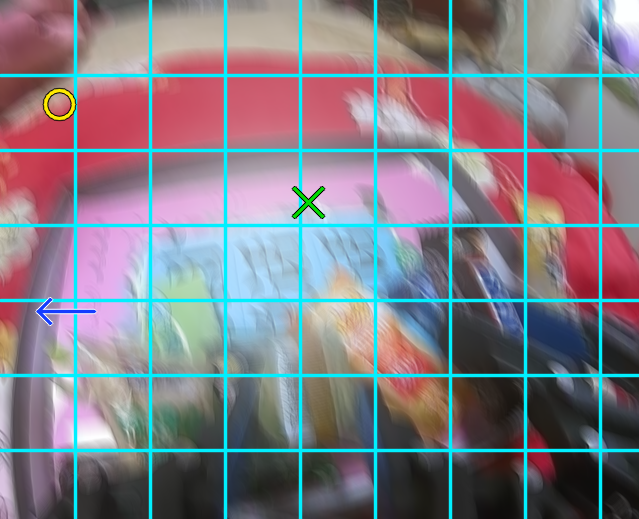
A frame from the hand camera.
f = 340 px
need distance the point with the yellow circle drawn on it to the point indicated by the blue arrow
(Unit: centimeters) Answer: 38.9 centimetres or so.
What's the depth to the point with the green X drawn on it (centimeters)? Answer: Roughly 23.9 centimetres.
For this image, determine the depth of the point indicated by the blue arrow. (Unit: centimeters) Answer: Around 14.1 centimetres.
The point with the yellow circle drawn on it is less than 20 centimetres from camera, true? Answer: no
